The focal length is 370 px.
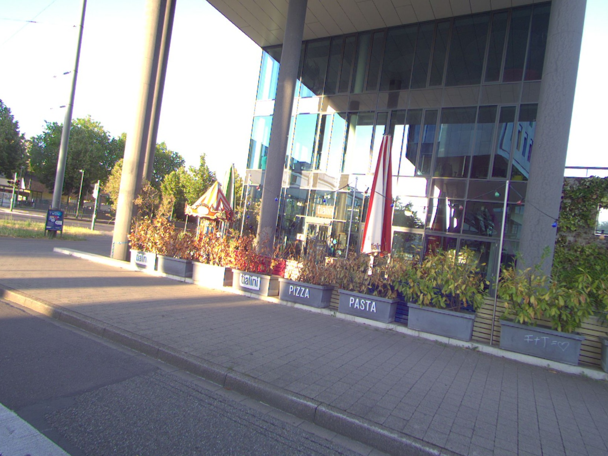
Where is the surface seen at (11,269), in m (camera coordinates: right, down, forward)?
(-6.10, 0.84, 7.79)

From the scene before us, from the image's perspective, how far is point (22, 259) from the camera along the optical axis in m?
9.37

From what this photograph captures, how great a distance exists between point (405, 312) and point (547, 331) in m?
2.19

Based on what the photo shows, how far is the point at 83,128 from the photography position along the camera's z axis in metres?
66.6

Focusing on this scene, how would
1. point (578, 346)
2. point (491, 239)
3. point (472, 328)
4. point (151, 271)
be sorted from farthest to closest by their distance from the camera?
point (491, 239) > point (151, 271) > point (472, 328) > point (578, 346)

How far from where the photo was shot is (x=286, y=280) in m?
7.70

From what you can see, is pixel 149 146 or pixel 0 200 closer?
pixel 149 146

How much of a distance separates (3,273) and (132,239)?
307 cm

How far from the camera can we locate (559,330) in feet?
17.7

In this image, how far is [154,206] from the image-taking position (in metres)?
12.2

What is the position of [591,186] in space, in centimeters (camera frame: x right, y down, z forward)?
(1245, -171, 1631)

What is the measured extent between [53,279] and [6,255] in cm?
393

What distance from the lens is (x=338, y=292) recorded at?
7520 mm

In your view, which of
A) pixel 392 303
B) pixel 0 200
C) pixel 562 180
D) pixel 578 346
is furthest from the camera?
pixel 0 200

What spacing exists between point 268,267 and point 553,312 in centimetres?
510

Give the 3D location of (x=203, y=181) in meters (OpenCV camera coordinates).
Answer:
(-8.31, -3.69, 31.01)

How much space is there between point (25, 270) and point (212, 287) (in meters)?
3.89

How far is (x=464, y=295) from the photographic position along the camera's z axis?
594 cm

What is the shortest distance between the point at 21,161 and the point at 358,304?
2329 inches

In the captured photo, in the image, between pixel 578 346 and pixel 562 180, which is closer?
pixel 578 346

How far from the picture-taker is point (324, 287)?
751 centimetres

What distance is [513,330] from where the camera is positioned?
216 inches

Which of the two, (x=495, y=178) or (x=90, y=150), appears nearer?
(x=495, y=178)
